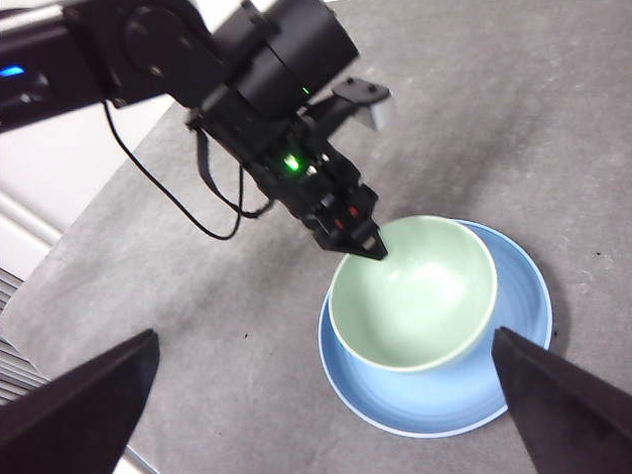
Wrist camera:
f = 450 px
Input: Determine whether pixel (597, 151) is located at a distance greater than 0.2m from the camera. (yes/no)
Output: yes
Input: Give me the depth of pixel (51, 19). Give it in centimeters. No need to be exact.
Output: 24cm
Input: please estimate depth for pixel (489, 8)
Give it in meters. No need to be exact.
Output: 0.62m
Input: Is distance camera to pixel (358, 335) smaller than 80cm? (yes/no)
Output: yes
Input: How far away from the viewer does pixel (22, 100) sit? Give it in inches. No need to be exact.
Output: 10in
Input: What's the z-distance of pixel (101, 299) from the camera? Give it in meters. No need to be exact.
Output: 0.64m
